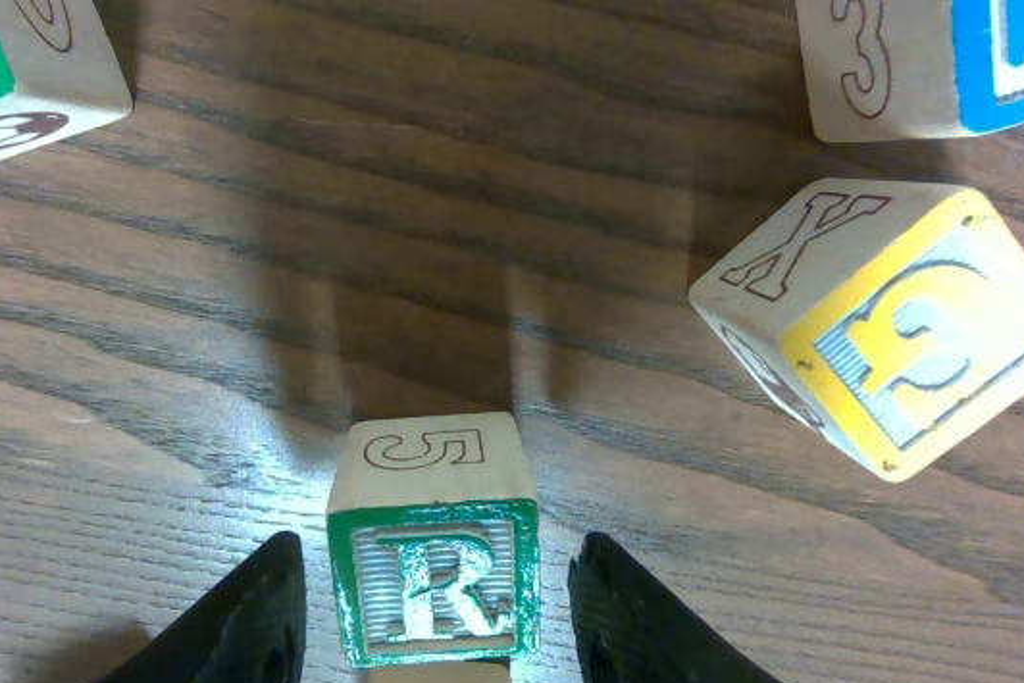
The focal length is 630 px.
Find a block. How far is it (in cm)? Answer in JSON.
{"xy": [867, 304], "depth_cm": 7.9}
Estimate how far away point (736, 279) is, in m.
0.098
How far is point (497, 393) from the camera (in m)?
0.114
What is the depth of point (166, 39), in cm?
9.6
